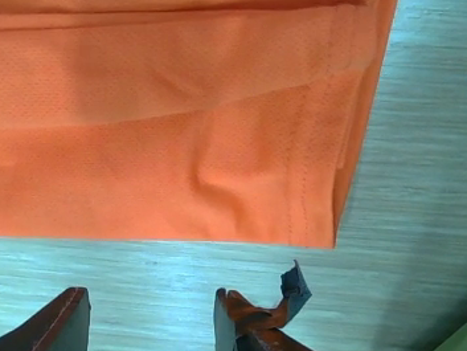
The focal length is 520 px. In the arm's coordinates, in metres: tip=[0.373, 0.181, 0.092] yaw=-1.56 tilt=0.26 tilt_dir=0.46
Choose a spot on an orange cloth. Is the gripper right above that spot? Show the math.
Orange cloth: pixel (53, 77)
Where the gripper would land: (171, 186)
Offset right in the image ≈ -0.039 m
Offset up in the image ≈ 0.044 m
Image right, in the arm's axes = (cos(yaw), sin(yaw)) = (cos(-1.56), sin(-1.56)) = (0.011, -1.000)
Image up, in the arm's axes = (-sin(yaw), cos(yaw)) = (1.000, 0.011)
Move = offset right × image right + offset up × image up = -0.039 × (0.011, -1.000) + 0.044 × (1.000, 0.011) = (0.044, 0.039) m
New position = tip + move = (0.373, 0.181) + (0.044, 0.039) = (0.417, 0.220) m
Distance to move = √(0.044² + 0.039²) = 0.059 m
Lined up (within 0.02 m)? 0.059 ≥ 0.02, so no
